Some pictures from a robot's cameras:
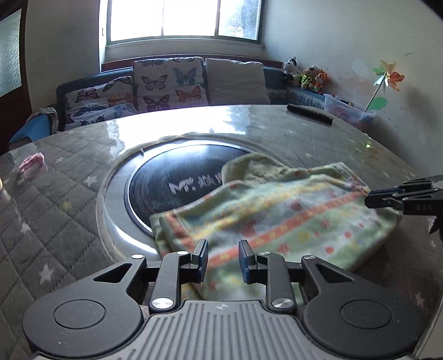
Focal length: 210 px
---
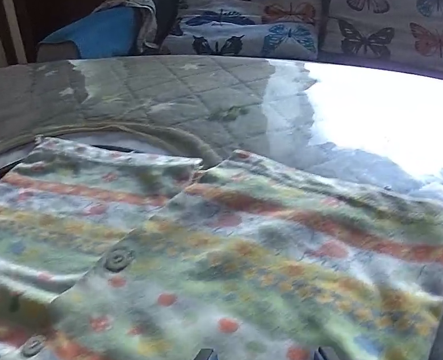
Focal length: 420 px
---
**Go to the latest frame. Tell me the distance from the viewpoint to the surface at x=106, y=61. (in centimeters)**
From where the picture was taken, the surface at x=106, y=61 is about 57.3 cm away.

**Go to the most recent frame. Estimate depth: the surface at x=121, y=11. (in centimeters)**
The depth of the surface at x=121, y=11 is 163.3 cm.

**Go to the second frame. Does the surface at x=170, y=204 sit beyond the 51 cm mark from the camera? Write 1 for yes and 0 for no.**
0

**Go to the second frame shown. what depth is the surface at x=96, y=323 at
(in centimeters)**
The camera is separated from the surface at x=96, y=323 by 19.3 cm.

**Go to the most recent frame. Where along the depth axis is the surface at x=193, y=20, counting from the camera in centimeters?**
By my estimate, the surface at x=193, y=20 is 166.5 cm from the camera.

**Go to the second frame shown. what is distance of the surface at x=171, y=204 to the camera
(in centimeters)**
The camera sees the surface at x=171, y=204 at a depth of 26.7 cm.

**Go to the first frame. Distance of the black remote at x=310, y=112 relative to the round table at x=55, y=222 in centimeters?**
As the crow flies, the round table at x=55, y=222 to the black remote at x=310, y=112 is 72.8 cm.

